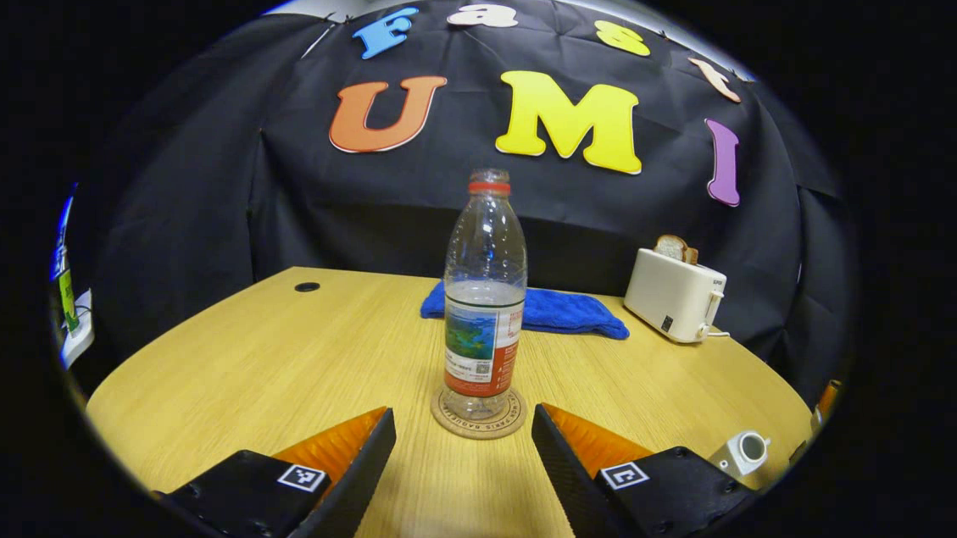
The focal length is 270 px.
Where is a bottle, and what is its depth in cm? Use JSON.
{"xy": [486, 249], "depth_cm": 16.3}
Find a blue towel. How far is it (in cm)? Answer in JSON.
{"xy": [561, 313], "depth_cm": 41.3}
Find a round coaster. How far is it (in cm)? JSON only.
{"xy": [501, 425], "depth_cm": 19.4}
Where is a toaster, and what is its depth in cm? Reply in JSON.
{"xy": [675, 294], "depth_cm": 35.7}
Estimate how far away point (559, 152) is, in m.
0.460
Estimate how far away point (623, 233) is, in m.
0.509
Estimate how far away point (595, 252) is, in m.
0.535
